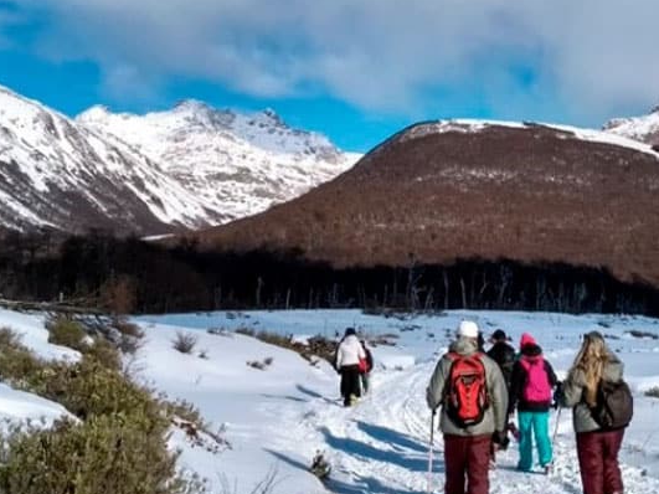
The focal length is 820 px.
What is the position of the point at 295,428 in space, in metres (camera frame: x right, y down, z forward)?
(-0.56, 3.08, 14.24)

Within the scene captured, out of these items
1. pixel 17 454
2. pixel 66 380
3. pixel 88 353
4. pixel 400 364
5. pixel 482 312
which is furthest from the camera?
pixel 482 312

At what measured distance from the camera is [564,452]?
11747 millimetres

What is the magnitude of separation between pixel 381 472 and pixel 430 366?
1804 centimetres

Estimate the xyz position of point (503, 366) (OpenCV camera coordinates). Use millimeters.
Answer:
(2659, 1831, 12550)

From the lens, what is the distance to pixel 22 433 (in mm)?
5730

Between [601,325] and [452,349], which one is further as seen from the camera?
[601,325]

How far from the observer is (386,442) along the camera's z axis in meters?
13.3

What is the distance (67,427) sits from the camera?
587cm

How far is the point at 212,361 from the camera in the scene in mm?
22728

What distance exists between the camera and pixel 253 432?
13.0 meters

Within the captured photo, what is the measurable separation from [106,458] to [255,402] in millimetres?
11649

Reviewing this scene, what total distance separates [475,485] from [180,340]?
16.6 metres

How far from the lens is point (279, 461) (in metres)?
10.2

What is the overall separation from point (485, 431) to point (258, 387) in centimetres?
1399

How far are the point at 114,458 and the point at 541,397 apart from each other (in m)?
6.80

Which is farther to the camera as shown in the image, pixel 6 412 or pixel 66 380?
pixel 66 380

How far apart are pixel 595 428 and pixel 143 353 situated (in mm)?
14021

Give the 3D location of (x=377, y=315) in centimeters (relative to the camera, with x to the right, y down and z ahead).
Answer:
(324, 456, 5487)

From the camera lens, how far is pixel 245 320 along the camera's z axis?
45584mm

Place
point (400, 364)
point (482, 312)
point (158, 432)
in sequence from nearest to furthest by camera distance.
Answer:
point (158, 432)
point (400, 364)
point (482, 312)

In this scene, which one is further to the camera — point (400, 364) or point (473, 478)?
point (400, 364)

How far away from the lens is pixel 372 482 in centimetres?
1030
